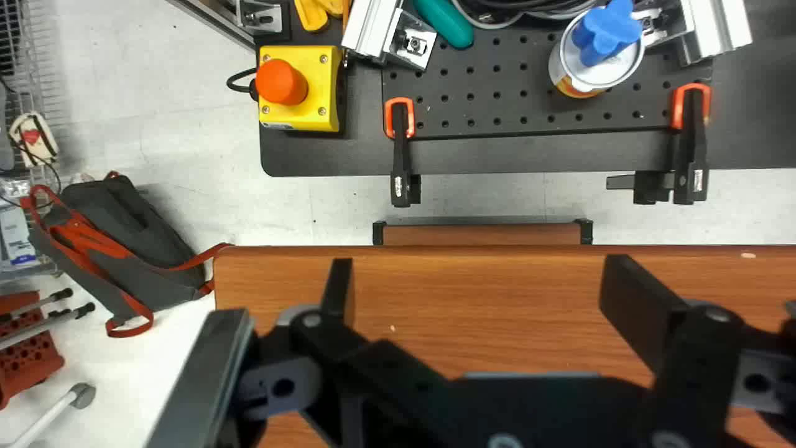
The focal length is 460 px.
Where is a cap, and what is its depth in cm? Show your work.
Pixel: (280, 81)
Opposite edges: (256, 75), (307, 88)
Size in pixels = sqrt((307 - 256)**2 + (88 - 75)**2) = 53 px
Actual size ~ 4.6 cm
Depth = focal length * actual size / size in pixels = 460 * 4.6 / 53 = 39.9 cm
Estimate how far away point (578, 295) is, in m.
0.421
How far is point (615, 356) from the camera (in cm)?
42.3
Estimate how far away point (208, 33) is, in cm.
117.1
